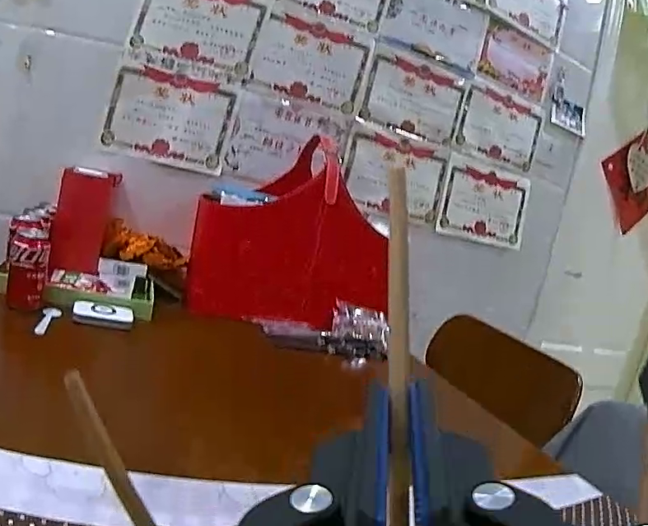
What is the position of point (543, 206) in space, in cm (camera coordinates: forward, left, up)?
(137.8, -63.4, 16.9)

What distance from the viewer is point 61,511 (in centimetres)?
31.5

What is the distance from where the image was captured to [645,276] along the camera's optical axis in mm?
1780

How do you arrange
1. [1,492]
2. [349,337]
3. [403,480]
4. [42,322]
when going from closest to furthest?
[403,480] < [1,492] < [42,322] < [349,337]

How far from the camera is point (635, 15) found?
1.343m

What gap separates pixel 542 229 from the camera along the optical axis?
1.396 m

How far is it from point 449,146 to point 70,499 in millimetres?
1148

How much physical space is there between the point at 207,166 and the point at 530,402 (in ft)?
2.658

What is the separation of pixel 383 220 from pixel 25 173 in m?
0.839

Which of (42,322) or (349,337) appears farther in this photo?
(349,337)

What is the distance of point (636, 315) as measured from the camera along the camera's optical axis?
181.0cm

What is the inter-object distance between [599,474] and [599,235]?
124.1 centimetres

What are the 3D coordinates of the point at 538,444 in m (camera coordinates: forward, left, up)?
(0.770, -0.358, -0.313)

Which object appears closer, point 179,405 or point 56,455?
point 56,455

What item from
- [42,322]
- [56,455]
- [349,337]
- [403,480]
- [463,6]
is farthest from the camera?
[463,6]

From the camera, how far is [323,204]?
3.075ft

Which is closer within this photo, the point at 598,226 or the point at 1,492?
the point at 1,492

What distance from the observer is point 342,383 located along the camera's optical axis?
0.753 metres

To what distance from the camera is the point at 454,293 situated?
52.48 inches

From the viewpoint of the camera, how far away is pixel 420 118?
1.197 meters

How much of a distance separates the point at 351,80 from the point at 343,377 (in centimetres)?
69.3

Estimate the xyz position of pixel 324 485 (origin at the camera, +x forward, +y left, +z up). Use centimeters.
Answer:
(8.1, 0.1, -3.8)

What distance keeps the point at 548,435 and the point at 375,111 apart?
0.803m
